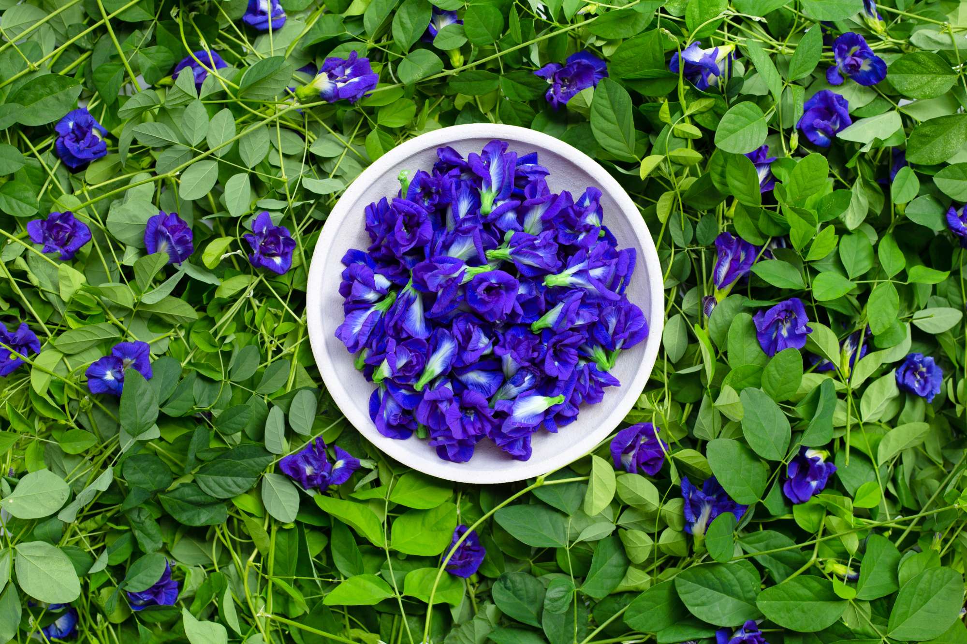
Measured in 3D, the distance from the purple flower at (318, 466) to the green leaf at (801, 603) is 28.9 centimeters.
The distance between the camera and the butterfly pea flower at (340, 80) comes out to 55.0 centimeters.
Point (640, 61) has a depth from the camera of 55.4 centimeters.
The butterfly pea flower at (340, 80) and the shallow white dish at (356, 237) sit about 9.1 centimeters from each other.
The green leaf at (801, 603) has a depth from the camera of 54.0 centimeters.
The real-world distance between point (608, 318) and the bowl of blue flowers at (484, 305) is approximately 7.4 centimeters.
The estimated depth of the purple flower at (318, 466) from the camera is 55.0 centimeters.
